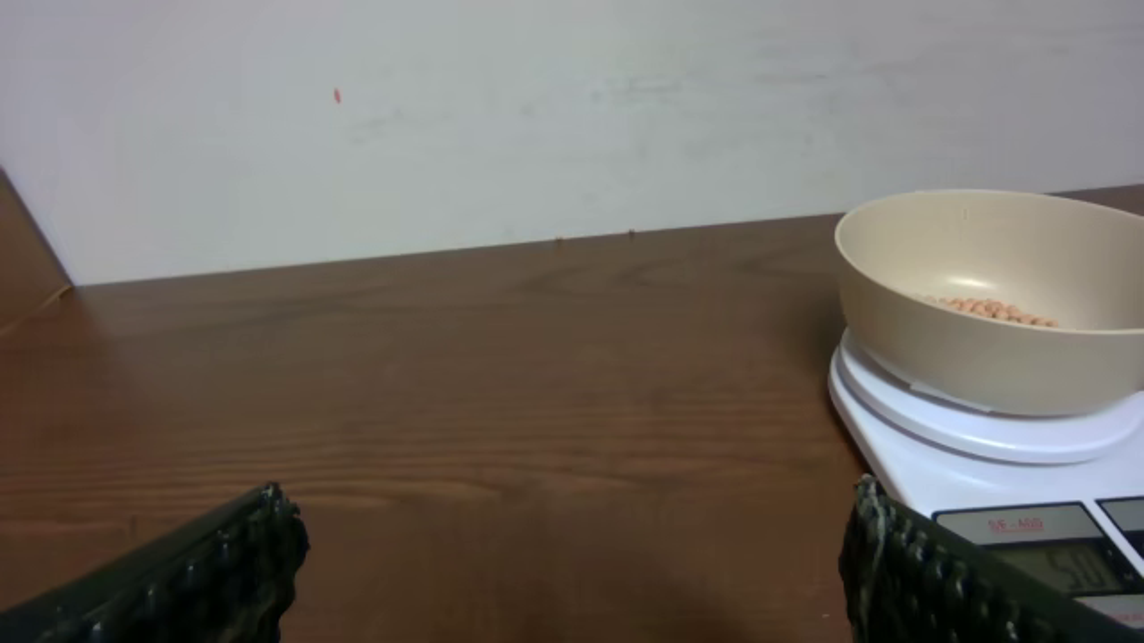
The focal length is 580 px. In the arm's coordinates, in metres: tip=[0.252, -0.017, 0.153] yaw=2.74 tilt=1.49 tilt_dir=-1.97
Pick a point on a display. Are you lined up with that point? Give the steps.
Display: pixel (1066, 565)
Where the gripper would land if it went straight down: below the picture
Gap right in the picture ≈ 0.186 m
Gap up in the picture ≈ 0.086 m
Picture right, in the arm's axes = (cos(yaw), sin(yaw)) = (cos(2.74), sin(2.74)) = (-0.920, 0.391)
Picture up, in the arm's axes = (-sin(yaw), cos(yaw)) = (-0.391, -0.920)
Move = gap right × picture right + gap up × picture up = 0.186 × (-0.920, 0.391) + 0.086 × (-0.391, -0.920) = (-0.205, -0.006) m
Target = tip + move = (0.252, -0.017) + (-0.205, -0.006) = (0.047, -0.023) m
Distance to move = √((-0.205)² + (-0.006)²) = 0.205 m
Lined up (within 0.02 m)? 0.205 ≥ 0.02, so no
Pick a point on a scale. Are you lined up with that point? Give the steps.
Scale: pixel (1026, 483)
Where the gripper would land if it went straight down: below the picture
Gap right in the picture ≈ 0.195 m
Gap up in the picture ≈ 0.125 m
Picture right, in the arm's axes = (cos(yaw), sin(yaw)) = (cos(2.74), sin(2.74)) = (-0.920, 0.391)
Picture up, in the arm's axes = (-sin(yaw), cos(yaw)) = (-0.391, -0.920)
Move = gap right × picture right + gap up × picture up = 0.195 × (-0.920, 0.391) + 0.125 × (-0.391, -0.920) = (-0.228, -0.039) m
Target = tip + move = (0.252, -0.017) + (-0.228, -0.039) = (0.024, -0.056) m
Distance to move = √((-0.228)² + (-0.039)²) = 0.231 m
Lined up (within 0.02 m)? 0.231 ≥ 0.02, so no
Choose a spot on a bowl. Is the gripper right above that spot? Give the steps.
Bowl: pixel (1043, 252)
Where the gripper would land if it went straight down: below the picture
Gap right in the picture ≈ 0.270 m
Gap up in the picture ≈ 0.250 m
Picture right, in the arm's axes = (cos(yaw), sin(yaw)) = (cos(2.74), sin(2.74)) = (-0.920, 0.391)
Picture up, in the arm's axes = (-sin(yaw), cos(yaw)) = (-0.391, -0.920)
Move = gap right × picture right + gap up × picture up = 0.270 × (-0.920, 0.391) + 0.250 × (-0.391, -0.920) = (-0.346, -0.124) m
Target = tip + move = (0.252, -0.017) + (-0.346, -0.124) = (-0.094, -0.141) m
Distance to move = √((-0.346)² + (-0.124)²) = 0.368 m
Lined up (within 0.02 m)? 0.368 ≥ 0.02, so no
